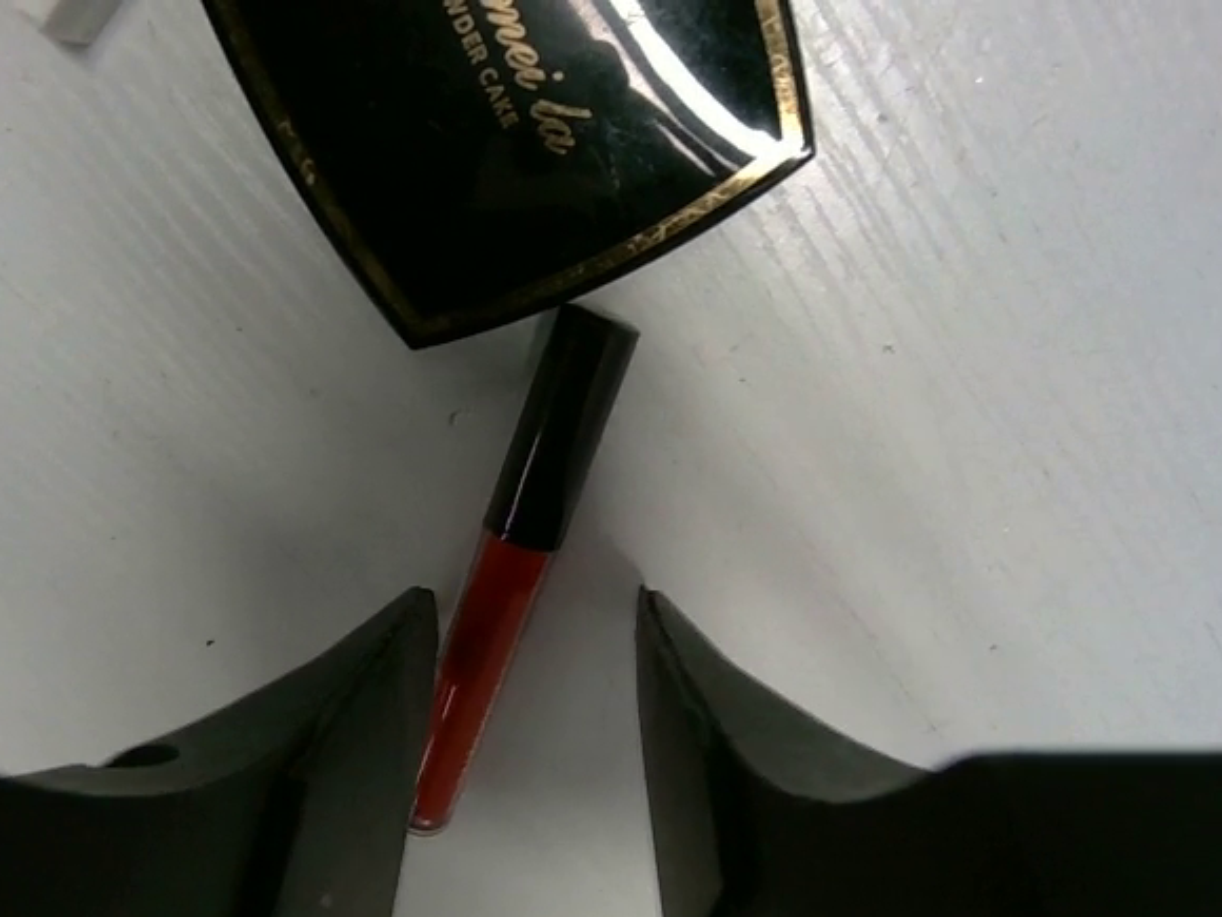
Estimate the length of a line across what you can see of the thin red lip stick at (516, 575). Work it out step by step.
Actual size ≈ 1.2 cm
Edge pixels: (476, 561), (541, 585)
Size in pixels = sqrt((541 - 476)^2 + (585 - 561)^2) = 69 px
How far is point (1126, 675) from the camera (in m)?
0.161
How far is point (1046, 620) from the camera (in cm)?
15.5
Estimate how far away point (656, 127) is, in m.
0.104
